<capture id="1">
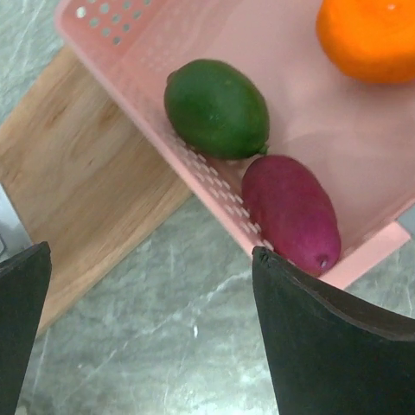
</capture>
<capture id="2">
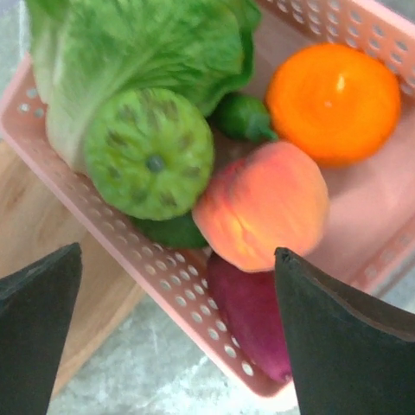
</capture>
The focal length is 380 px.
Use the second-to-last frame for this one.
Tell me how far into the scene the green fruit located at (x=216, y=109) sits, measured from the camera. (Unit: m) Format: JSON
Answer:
{"estimate_m": 0.256}
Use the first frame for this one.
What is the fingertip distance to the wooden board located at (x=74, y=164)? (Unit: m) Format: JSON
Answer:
{"estimate_m": 0.243}
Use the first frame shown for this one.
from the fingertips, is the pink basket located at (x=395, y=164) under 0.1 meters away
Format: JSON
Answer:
{"estimate": false}
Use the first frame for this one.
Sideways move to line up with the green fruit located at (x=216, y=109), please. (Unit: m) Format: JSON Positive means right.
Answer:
{"right_m": 0.042}
